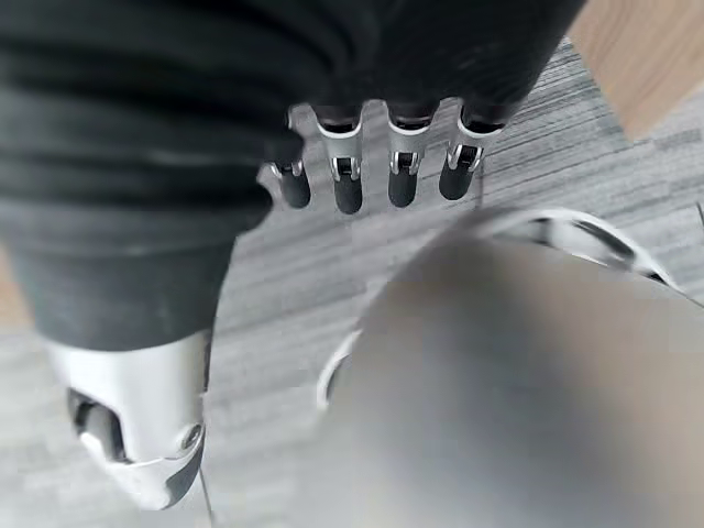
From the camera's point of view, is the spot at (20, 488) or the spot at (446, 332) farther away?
The spot at (20, 488)

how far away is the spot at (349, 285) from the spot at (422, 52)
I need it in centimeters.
~53.6 cm

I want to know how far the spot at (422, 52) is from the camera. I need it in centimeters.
~5.9 cm

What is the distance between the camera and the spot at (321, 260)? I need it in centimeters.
~60.5 cm

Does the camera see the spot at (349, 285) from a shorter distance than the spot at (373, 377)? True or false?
False

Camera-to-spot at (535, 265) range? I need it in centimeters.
~12.9 cm

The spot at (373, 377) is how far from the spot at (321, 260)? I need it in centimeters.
~49.9 cm

